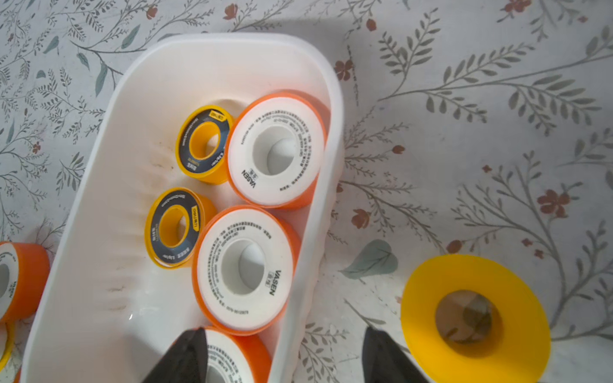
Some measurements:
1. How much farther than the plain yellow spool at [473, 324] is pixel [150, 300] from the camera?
0.062 meters.
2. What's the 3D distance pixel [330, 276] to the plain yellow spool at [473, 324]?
0.078 meters.
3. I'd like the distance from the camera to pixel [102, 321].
0.205 meters.
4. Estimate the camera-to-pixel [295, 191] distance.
0.177 meters.
